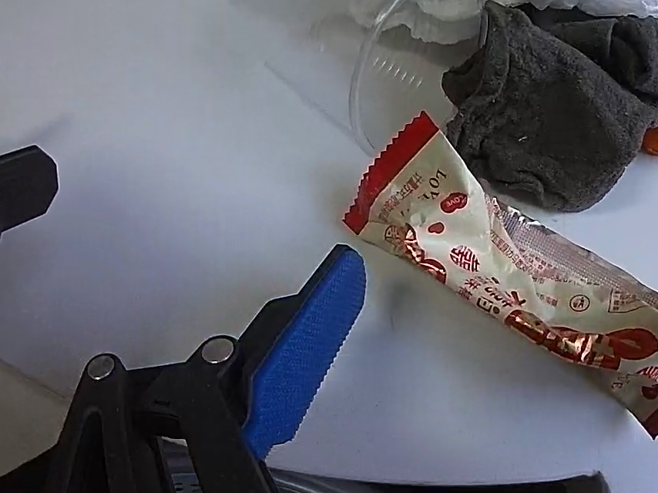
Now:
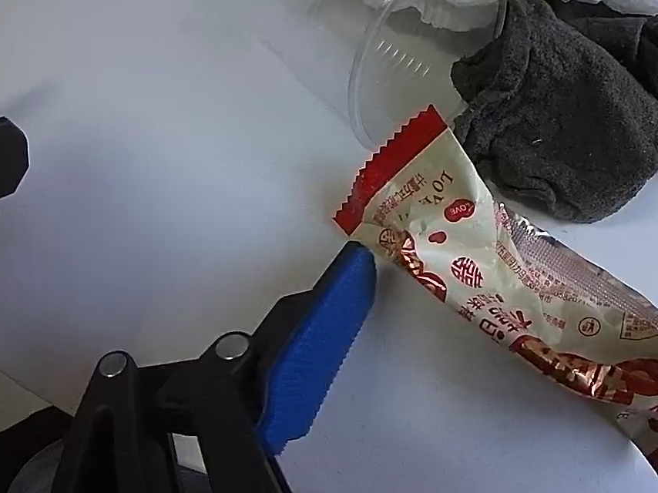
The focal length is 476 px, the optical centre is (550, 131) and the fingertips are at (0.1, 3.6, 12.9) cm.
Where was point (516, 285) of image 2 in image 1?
[511, 268]
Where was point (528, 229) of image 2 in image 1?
[521, 219]
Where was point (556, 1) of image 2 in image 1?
[533, 10]
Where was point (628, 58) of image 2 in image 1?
[602, 56]
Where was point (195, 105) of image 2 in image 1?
[206, 125]
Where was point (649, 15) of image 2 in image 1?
[620, 16]
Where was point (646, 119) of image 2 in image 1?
[620, 111]
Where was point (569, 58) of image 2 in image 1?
[545, 61]
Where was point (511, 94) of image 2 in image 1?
[495, 97]
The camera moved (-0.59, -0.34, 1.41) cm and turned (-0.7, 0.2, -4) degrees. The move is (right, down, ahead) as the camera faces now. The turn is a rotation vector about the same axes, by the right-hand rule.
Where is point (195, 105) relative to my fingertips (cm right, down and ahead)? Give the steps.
Match in image 1: (206, 125)
Lens distortion: too large to triangulate
Estimated depth ≈ 13.6 cm
Right of the camera ≈ -12.8 cm
Down from the camera ≈ -0.9 cm
From the fingertips = (right, down, depth) - fingertips = (-12.8, -0.9, 13.6) - (0.1, 3.6, 12.9) = (-12.9, -4.5, 0.7) cm
Between the fingers? no
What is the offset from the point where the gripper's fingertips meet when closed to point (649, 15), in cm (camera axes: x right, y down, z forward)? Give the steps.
Match in image 1: (620, 16)
Lens distortion: too large to triangulate
Estimated depth ≈ 15.5 cm
Right of the camera ≈ 3.4 cm
Down from the camera ≈ -3.9 cm
From the fingertips = (right, down, depth) - fingertips = (3.4, -3.9, 15.5) - (0.1, 3.6, 12.9) = (3.3, -7.5, 2.6) cm
Between the fingers? no
